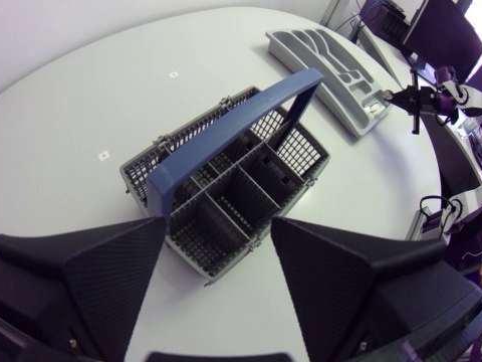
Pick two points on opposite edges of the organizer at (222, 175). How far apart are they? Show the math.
True size ≈ 15.1 cm
Opposite edges: (207, 111), (285, 212)
Size in pixels = √((285 - 207)² + (212 - 111)²) = 128 px
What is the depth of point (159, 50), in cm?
50.3
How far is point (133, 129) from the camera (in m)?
0.387
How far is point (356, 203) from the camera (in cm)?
38.8
